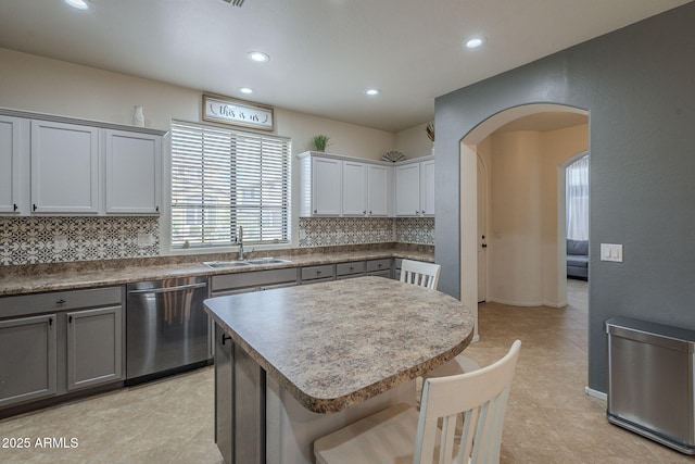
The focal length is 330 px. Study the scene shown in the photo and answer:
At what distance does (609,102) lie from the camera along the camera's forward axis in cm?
246

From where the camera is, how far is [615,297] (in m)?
2.45

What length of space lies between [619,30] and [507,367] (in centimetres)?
287

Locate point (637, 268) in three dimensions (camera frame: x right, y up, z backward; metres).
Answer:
(2.07, -0.26, -2.34)

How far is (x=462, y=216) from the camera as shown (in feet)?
11.6

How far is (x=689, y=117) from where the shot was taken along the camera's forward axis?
2.14m

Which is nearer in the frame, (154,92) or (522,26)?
(522,26)

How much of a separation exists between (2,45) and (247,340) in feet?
11.2

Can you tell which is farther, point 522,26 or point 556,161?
point 556,161

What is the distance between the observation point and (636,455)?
195 cm

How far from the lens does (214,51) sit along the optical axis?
273cm

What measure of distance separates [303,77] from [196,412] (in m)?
3.06

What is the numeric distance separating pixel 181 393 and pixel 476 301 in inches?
119

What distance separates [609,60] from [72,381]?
4.73 metres

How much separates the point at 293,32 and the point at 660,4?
97.6 inches

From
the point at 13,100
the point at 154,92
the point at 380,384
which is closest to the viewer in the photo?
the point at 380,384

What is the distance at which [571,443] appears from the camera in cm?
205

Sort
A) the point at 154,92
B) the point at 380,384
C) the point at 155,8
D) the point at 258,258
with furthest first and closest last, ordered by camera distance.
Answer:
the point at 258,258 → the point at 154,92 → the point at 155,8 → the point at 380,384

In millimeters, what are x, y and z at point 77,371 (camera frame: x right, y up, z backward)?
(-2067, -1065, -2510)

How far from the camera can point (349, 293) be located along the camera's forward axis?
2.02m

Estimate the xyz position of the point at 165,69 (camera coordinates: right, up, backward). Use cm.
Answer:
(-170, 152, -305)

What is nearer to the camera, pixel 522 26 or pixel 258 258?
pixel 522 26

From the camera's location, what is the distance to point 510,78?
3.06m
